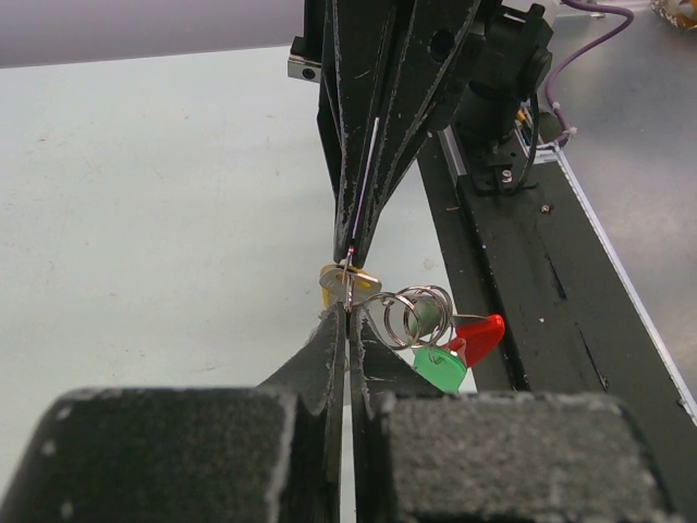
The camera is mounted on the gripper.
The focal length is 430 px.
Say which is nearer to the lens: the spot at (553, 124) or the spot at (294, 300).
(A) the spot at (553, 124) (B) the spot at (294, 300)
B
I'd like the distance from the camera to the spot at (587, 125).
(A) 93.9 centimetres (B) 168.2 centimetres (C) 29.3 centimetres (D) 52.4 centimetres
D
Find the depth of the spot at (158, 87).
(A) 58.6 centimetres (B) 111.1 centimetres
A
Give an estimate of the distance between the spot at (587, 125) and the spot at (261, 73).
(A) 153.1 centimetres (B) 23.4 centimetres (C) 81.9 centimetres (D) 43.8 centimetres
D
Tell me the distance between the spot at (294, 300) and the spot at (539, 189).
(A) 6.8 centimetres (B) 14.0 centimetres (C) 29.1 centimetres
C
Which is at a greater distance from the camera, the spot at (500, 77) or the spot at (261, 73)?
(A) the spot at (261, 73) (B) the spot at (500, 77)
A
